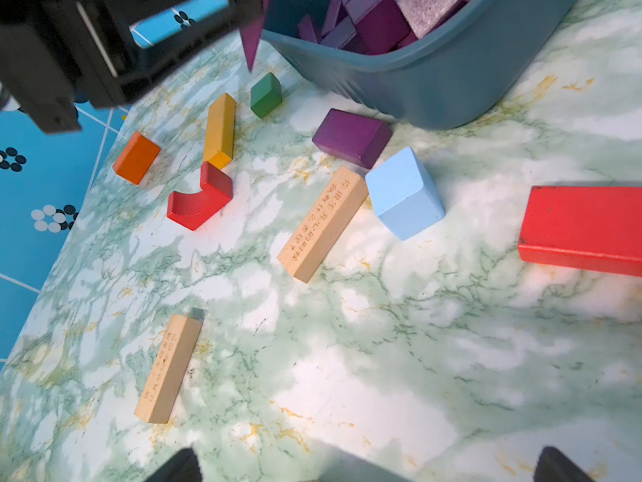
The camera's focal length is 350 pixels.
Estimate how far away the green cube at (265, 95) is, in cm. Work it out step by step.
True span ≈ 3.6 cm
Opposite edges: (251, 108), (280, 83)
Apparent span = √((280 - 251)² + (108 - 83)²) = 38 px
Distance from the camera = focal length · true span / apparent span = 350 · 3.6 / 38 = 33.2 cm
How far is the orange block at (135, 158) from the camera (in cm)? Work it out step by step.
True span ≈ 5.7 cm
Opposite edges: (123, 177), (148, 139)
Apparent span = √((148 - 123)² + (177 - 139)²) = 45 px
Distance from the camera = focal length · true span / apparent span = 350 · 5.7 / 45 = 44.3 cm
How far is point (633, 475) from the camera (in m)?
0.117
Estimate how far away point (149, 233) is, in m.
0.384
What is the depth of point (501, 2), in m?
0.147
